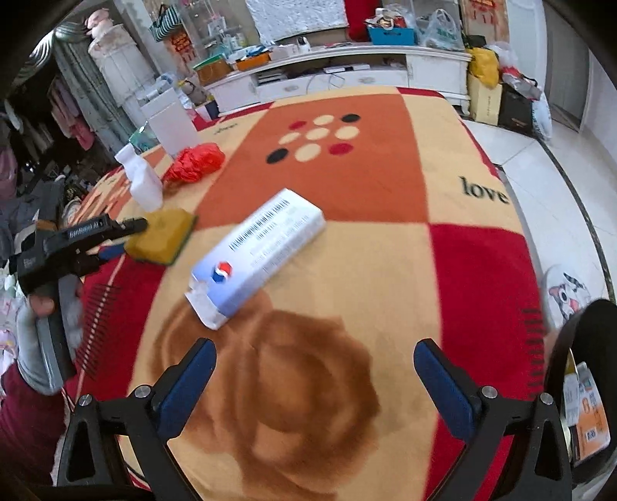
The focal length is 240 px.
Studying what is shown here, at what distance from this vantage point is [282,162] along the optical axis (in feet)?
0.864

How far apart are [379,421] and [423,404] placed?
2.8 centimetres

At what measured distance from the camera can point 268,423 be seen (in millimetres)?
130

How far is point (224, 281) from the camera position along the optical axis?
167 mm

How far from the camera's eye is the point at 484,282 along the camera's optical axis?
5.48 inches

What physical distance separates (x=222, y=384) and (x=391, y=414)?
0.382 ft

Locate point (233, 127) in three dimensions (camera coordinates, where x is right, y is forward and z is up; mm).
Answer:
(-151, 384, 286)

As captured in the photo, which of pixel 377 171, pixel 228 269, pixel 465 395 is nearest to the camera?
pixel 465 395

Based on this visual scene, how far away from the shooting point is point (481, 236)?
0.156 m

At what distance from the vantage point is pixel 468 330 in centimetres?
12.8

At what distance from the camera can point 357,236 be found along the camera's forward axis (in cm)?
18.5

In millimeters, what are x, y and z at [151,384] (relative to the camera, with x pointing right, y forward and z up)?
(-142, 161, -99)

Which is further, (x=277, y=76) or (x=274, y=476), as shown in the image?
(x=277, y=76)

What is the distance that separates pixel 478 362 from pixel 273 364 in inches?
5.36

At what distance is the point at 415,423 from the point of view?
4.32 inches

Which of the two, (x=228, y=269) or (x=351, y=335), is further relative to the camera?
(x=228, y=269)

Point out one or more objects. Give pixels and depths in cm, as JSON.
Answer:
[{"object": "crumpled red plastic bag", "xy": [197, 162], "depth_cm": 27.3}, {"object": "white cardboard box", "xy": [258, 254], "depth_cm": 17.4}, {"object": "blanket-covered table", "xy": [386, 270], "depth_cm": 16.5}, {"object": "yellow sponge", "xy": [162, 241], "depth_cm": 21.8}, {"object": "white bottle", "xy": [141, 181], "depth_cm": 25.4}]

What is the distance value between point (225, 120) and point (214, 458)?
0.588 meters
